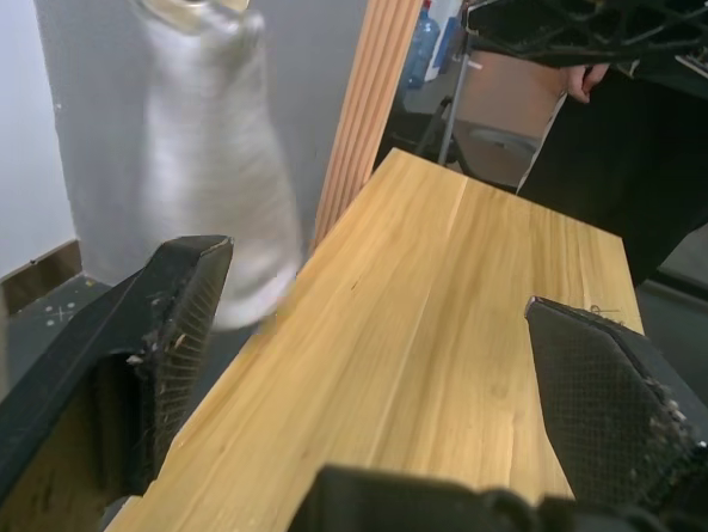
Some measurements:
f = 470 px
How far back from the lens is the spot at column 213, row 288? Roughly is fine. 9 centimeters
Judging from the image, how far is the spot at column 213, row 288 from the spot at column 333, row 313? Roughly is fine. 28 centimeters
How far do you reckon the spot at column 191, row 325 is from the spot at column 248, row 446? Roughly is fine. 23 centimeters
